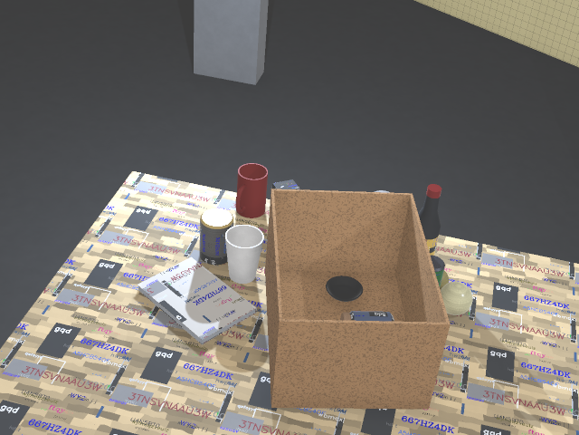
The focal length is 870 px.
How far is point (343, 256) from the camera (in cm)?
192.4
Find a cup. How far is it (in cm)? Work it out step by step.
Position in the image: (243, 252)
Edge pixels: (244, 225), (244, 283)
Size in the image = 283 - 225 = 58 px
Real size ≈ 12.6 cm
Distance from the camera = focal length × real size / size in the image = 870 × 12.6 / 58 = 189.0 cm
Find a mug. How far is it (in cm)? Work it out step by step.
Position in the image: (251, 190)
Edge pixels: (249, 218), (253, 163)
Size in the image = √((253 - 249)² + (218 - 163)²) = 55 px
Real size ≈ 13.1 cm
Distance from the camera = focal length × real size / size in the image = 870 × 13.1 / 55 = 207.2 cm
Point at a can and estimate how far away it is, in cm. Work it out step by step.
Position in the image: (214, 236)
Edge pixels: (215, 265), (217, 209)
Size in the image = √((217 - 215)² + (265 - 209)²) = 56 px
Real size ≈ 12.5 cm
Distance from the camera = focal length × real size / size in the image = 870 × 12.5 / 56 = 194.2 cm
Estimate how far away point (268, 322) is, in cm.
177.9
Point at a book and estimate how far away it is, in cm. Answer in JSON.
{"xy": [196, 300], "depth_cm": 182.1}
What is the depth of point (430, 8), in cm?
510.9
